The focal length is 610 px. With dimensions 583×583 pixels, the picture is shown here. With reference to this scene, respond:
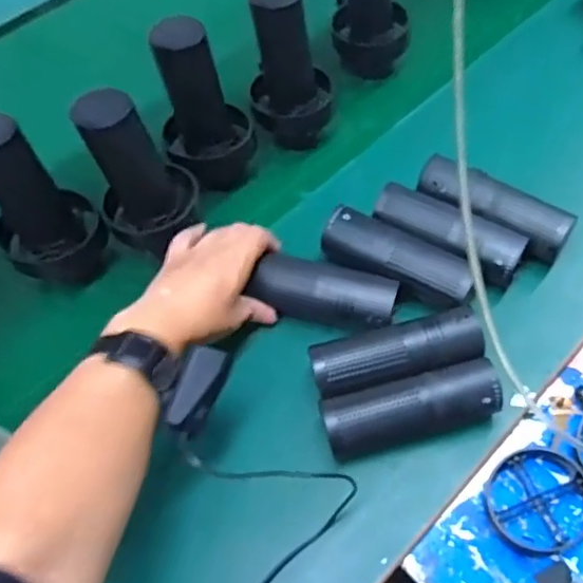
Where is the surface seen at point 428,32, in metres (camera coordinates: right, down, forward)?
(0.222, -0.391, 1.007)

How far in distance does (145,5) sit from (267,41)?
40.3cm

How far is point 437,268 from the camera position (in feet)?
1.970

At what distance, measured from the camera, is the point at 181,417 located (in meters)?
0.477

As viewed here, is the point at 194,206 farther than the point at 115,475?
Yes

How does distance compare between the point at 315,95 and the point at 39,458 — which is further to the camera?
the point at 315,95

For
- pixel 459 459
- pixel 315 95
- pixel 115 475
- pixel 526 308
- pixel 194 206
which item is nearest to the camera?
pixel 115 475

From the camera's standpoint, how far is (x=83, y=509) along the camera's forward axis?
1.352 feet

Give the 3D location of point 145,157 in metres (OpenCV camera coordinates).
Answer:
(-0.134, -0.122, 0.673)

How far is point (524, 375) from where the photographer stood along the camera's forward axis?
0.578 meters

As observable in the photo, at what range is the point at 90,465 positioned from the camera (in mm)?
428

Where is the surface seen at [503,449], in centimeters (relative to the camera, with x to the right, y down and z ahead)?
(20.7, 15.4, 55.1)

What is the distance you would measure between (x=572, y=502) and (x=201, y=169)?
0.533m

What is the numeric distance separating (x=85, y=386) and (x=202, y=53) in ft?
1.247

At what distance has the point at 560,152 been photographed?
2.517ft

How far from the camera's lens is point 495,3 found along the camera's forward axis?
97.9 cm

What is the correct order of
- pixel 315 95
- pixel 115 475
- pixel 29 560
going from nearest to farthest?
1. pixel 29 560
2. pixel 115 475
3. pixel 315 95

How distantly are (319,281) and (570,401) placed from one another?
0.279 metres

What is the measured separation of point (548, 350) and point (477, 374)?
4.53 inches

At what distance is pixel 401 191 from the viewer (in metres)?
0.661

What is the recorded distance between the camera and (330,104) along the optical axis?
76.8 centimetres

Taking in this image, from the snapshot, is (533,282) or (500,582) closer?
(500,582)

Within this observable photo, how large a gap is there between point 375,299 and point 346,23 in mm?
429
